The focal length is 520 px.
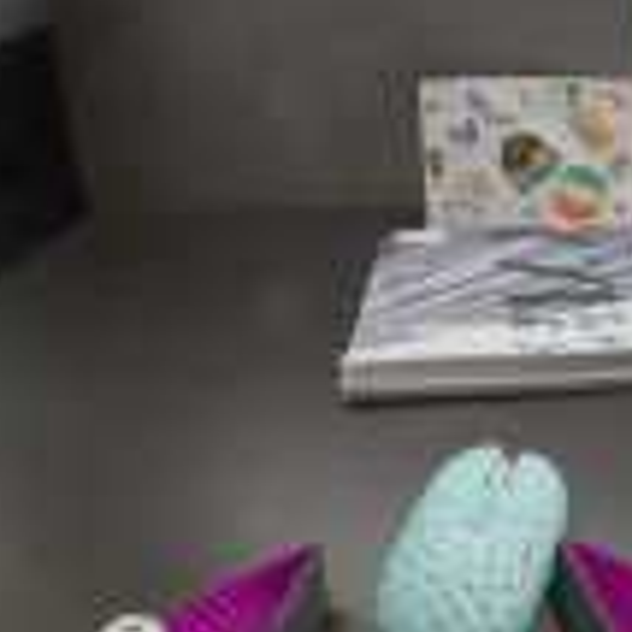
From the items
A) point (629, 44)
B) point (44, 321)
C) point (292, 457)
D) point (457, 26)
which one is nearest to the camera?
point (292, 457)

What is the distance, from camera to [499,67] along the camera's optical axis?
17.85 inches

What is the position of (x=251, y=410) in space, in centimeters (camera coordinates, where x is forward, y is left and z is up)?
(31.3, 4.1, -5.7)

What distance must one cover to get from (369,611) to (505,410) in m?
0.135

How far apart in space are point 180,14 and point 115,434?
577 millimetres

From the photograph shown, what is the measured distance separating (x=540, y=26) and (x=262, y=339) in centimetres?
38.9

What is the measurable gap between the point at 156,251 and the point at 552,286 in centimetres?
48.8

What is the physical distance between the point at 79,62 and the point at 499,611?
3.126 ft

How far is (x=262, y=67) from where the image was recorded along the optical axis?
0.591 metres

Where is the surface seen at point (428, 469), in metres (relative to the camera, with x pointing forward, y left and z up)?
(0.240, -0.053, -0.075)

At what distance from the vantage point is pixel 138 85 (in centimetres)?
70.9

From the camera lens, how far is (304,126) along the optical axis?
1.979 feet

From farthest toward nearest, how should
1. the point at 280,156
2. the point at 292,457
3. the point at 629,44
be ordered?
the point at 280,156, the point at 629,44, the point at 292,457

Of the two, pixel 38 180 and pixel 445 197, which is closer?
pixel 445 197

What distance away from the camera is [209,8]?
58.6cm

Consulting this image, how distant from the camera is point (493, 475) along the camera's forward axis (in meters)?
0.178

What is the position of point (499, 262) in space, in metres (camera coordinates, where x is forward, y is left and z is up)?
(0.390, -0.143, 0.044)

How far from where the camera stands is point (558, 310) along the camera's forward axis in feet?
1.022

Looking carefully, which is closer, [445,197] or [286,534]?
[286,534]

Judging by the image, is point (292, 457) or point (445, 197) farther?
point (445, 197)

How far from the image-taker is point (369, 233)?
21.03 inches

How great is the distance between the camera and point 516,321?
311 millimetres

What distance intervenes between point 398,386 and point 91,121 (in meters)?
0.785
